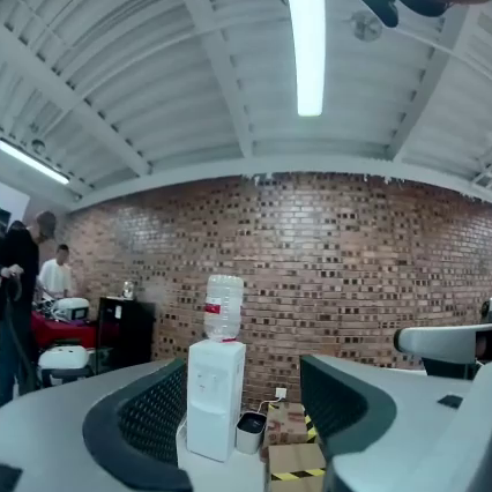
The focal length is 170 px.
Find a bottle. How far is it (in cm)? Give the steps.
Location: (223, 302)
Opposite edges: (220, 340), (226, 275)
Size in the image = sqrt((226 - 220)^2 + (340 - 275)^2) = 65 px
Real size ≈ 41.7 cm
Depth = focal length * real size / size in the image = 170 * 41.7 / 65 = 109.1 cm
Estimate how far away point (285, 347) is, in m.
1.392
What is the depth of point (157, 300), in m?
1.706
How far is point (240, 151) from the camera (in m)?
1.856
